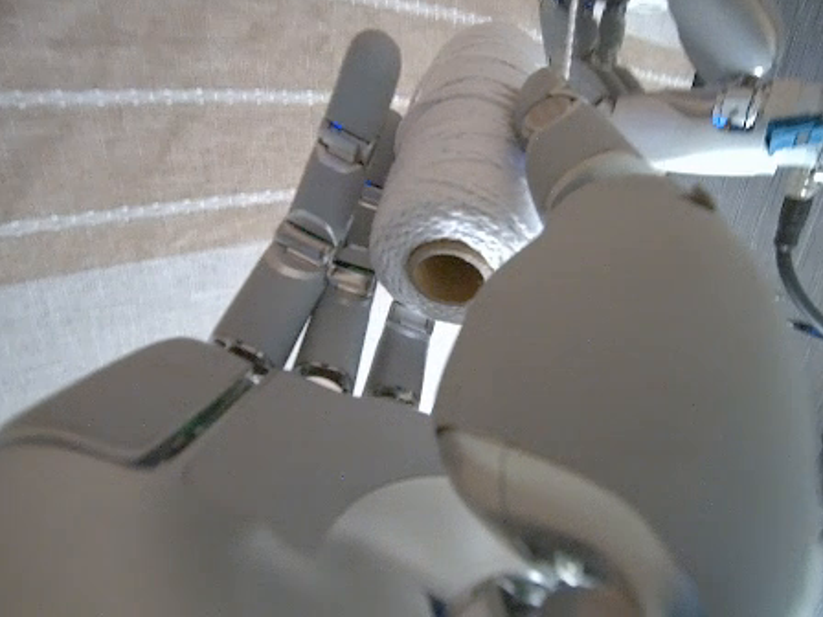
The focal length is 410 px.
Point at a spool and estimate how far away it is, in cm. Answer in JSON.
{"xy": [462, 175], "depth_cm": 10.4}
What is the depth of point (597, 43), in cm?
28.5
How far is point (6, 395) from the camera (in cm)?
42.6
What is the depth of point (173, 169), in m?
0.442
